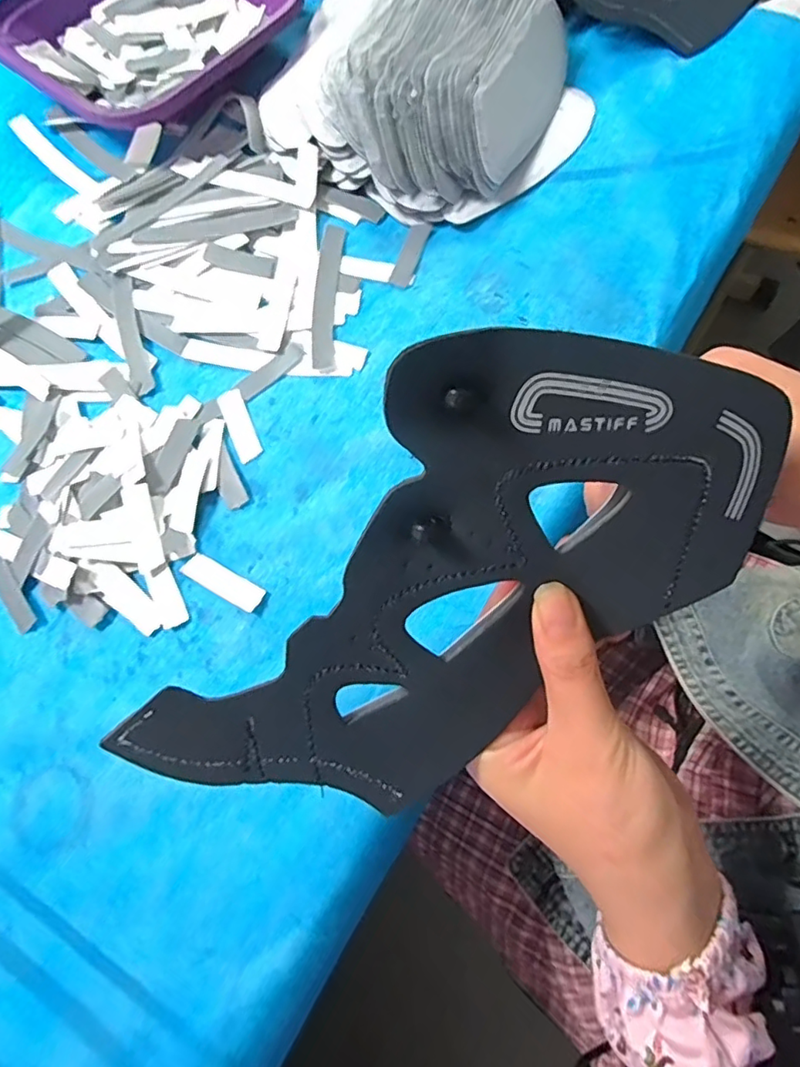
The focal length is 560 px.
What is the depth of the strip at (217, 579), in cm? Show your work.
Edges: (186, 561), (261, 604)
True size ≈ 4.5 cm
Apparent size = √((261 − 186)² + (604 − 561)²) = 86 px
Distance from the camera = focal length × true size / apparent size = 560 × 4.5 / 86 = 29.3 cm
